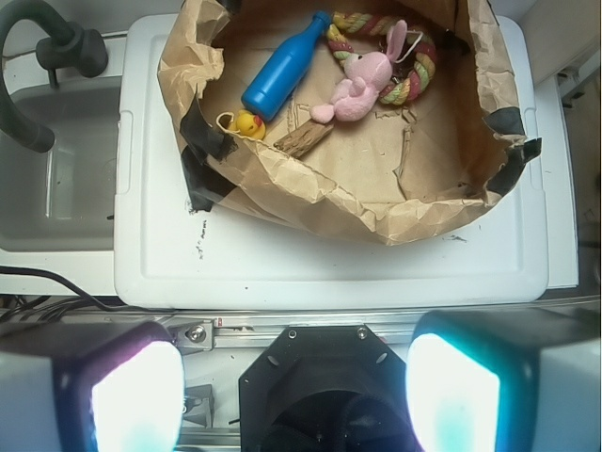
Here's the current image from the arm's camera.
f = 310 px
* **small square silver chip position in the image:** Not in the image
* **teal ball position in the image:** Not in view
* **depth reading for the surface at x=93, y=132:** 0.300 metres
* **wood chip (x, y):** x=302, y=137
